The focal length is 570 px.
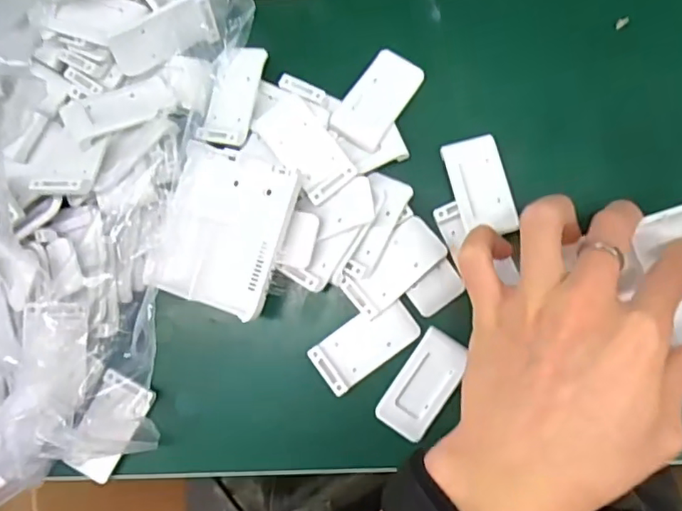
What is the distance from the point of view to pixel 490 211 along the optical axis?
292 mm

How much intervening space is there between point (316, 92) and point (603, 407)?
0.672 ft

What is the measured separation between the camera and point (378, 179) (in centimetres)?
30.0

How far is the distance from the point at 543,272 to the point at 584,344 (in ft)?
0.116

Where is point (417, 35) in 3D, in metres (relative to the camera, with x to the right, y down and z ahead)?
(0.043, -0.123, 0.317)

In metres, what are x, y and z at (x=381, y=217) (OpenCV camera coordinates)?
(0.021, -0.020, 0.296)

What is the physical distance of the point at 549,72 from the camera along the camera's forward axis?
1.023 ft

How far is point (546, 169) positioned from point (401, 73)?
9.6 cm

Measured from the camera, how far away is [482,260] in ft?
0.832

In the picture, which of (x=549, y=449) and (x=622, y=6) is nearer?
(x=549, y=449)

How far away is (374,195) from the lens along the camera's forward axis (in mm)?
296

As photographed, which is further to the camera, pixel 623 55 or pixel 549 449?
pixel 623 55

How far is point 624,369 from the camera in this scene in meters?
0.212

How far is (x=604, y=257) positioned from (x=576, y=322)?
3.4cm

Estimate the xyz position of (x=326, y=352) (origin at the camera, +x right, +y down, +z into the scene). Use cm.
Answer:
(-0.8, 5.1, 29.9)

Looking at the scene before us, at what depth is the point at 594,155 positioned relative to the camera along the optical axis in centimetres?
30.5

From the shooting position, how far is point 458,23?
31.5 centimetres

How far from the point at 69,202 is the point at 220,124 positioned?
8.8 centimetres

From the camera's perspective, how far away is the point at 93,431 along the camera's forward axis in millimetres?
285

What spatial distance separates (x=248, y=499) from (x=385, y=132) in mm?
314
